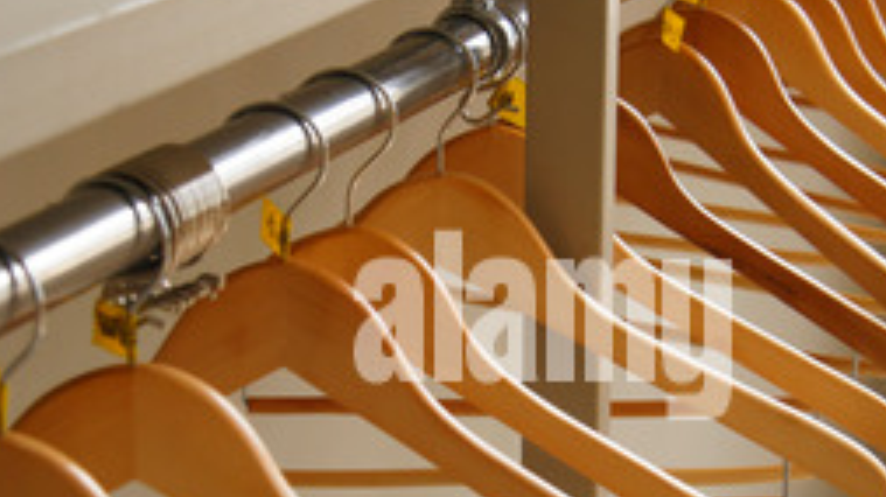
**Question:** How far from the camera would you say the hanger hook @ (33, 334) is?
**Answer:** 140.8 centimetres

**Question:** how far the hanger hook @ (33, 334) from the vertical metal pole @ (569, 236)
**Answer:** 45.1 centimetres

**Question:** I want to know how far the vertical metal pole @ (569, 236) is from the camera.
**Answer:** 178.6 centimetres

